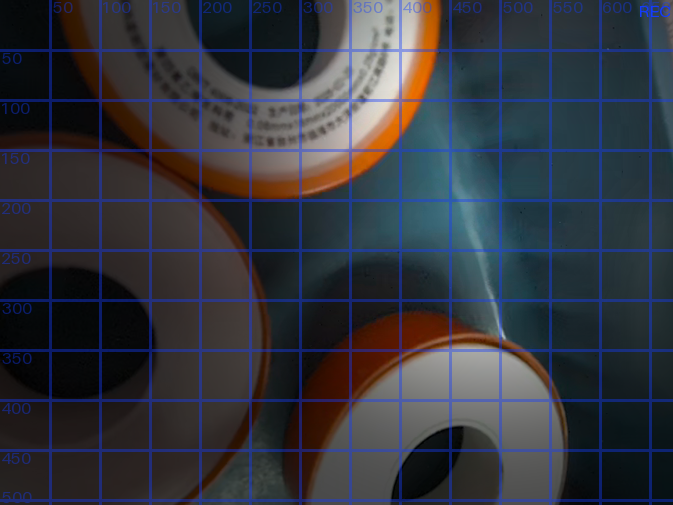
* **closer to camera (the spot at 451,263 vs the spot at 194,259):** the spot at 194,259
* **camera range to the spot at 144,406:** 111 millimetres
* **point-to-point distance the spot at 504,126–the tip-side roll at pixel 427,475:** 90 millimetres
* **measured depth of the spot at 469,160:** 147 millimetres
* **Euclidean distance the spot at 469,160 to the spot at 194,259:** 75 millimetres
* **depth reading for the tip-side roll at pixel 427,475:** 155 millimetres
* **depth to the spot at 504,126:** 132 millimetres
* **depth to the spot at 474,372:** 128 millimetres
